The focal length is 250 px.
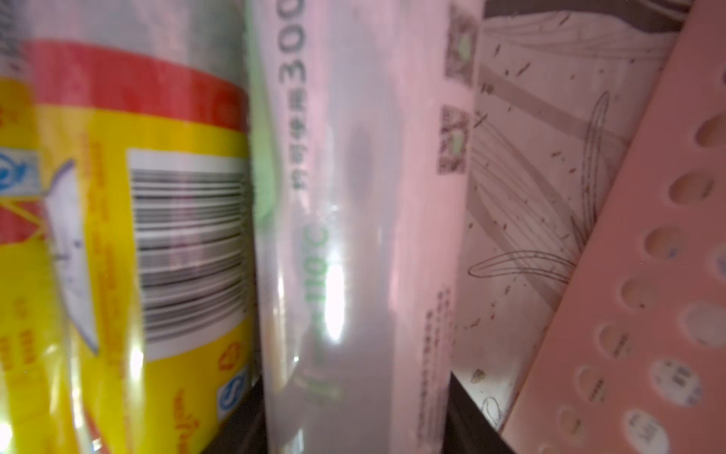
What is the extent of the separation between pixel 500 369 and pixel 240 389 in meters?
0.10

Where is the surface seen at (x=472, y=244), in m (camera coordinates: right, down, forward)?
(0.042, 0.007, 0.092)

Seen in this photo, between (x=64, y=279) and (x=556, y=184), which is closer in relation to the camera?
(x=64, y=279)

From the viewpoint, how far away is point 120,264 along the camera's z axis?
0.05 m

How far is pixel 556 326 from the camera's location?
94mm

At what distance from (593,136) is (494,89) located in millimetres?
38

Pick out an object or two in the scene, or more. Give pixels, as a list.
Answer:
- clear roll (354, 197)

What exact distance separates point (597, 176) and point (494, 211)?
3.8 centimetres

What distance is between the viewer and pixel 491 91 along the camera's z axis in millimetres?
83

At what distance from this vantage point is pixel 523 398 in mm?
99

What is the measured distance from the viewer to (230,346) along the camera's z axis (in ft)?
0.20

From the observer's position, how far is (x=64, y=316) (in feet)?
0.16

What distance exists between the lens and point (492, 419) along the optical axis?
0.347ft

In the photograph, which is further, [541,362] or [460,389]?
[541,362]

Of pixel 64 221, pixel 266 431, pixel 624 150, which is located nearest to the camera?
pixel 64 221

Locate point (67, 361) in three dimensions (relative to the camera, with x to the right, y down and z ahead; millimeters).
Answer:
(-57, 25, 50)

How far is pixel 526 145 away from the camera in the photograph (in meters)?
0.09

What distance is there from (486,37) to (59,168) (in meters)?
0.11
